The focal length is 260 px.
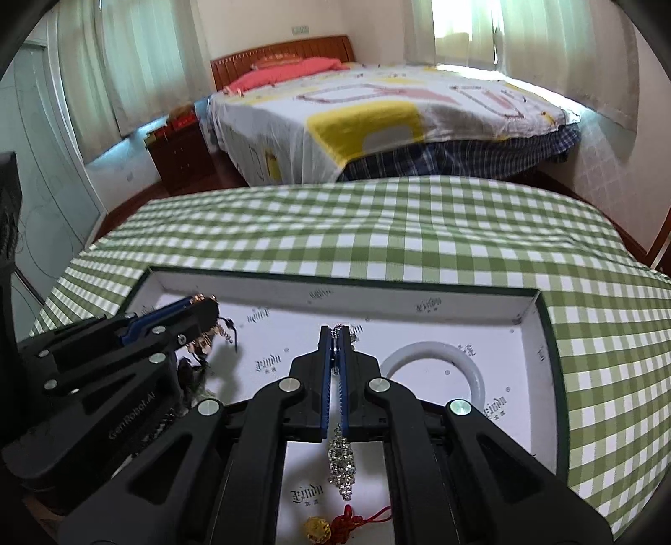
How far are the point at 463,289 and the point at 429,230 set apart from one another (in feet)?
0.30

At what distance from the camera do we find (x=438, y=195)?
0.30 m

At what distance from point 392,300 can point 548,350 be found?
0.11 metres

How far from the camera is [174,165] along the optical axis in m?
1.62

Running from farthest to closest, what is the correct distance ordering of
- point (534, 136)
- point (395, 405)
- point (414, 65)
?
point (414, 65) → point (534, 136) → point (395, 405)

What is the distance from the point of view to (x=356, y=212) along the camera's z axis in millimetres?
296

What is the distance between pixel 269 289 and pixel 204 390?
0.09 m

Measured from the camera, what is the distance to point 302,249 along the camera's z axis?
23.1 cm

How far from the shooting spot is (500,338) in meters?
0.15

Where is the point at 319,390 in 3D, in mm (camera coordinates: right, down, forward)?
(-5, 40, 80)

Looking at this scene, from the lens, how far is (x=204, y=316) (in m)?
0.14

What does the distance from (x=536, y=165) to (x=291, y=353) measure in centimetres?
112.3

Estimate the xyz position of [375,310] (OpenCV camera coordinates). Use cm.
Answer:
(2.7, 2.7, 17.3)

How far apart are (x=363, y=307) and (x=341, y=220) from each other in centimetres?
12.9

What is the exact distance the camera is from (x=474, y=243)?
20.2 centimetres

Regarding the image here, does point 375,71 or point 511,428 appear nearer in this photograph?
point 511,428

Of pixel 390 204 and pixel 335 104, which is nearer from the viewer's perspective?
pixel 390 204

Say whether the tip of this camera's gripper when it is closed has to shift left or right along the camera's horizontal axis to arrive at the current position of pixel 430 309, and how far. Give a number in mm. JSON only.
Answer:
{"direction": "right", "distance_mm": 62}

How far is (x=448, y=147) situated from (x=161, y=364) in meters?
0.57

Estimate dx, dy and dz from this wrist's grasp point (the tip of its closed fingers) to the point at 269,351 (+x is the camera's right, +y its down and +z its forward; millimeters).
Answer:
(-47, 20, 41)

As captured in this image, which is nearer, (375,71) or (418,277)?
(418,277)

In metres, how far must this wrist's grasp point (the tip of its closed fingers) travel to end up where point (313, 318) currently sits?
0.06

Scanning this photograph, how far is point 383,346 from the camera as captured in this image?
0.532 feet

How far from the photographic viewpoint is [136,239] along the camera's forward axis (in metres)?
0.33

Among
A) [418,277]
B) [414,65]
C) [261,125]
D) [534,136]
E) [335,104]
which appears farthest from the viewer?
[414,65]

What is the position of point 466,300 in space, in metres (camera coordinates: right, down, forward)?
(0.084, 0.019, 0.150)

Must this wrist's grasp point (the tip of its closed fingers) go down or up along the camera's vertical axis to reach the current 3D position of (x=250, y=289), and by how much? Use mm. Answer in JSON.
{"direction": "up", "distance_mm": 22}
